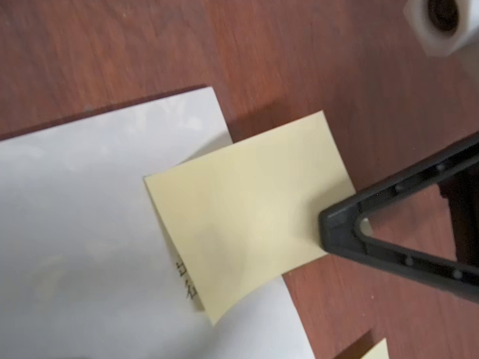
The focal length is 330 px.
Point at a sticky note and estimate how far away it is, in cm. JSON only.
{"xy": [244, 209], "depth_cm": 13.0}
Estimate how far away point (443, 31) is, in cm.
13.7
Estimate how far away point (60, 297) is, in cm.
9.2
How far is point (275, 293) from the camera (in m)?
0.137
